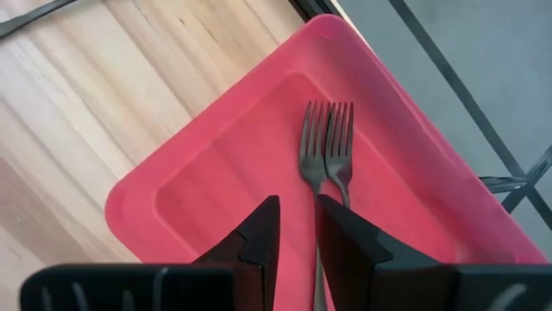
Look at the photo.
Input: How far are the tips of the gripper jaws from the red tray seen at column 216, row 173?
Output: 0.121 m
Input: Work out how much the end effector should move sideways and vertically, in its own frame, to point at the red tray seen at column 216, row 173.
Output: left: 0.056 m; down: 0.031 m
